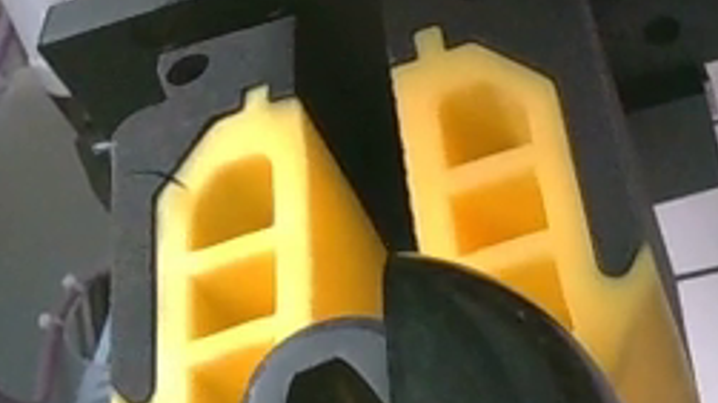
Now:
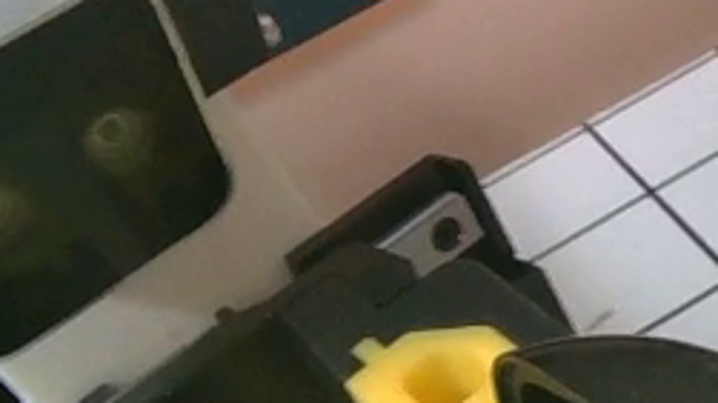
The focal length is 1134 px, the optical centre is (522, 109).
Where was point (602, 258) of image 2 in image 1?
out of view
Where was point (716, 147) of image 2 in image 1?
out of view
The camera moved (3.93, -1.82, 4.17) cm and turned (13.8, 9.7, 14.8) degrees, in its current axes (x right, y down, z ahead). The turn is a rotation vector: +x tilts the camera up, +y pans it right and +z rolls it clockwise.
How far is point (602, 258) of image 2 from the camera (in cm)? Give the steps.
In image 1: out of view, so can't triangulate
Depth by eye ≈ 59.5 cm
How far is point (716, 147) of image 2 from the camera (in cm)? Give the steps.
In image 1: out of view, so can't triangulate
Depth by eye ≈ 64.0 cm
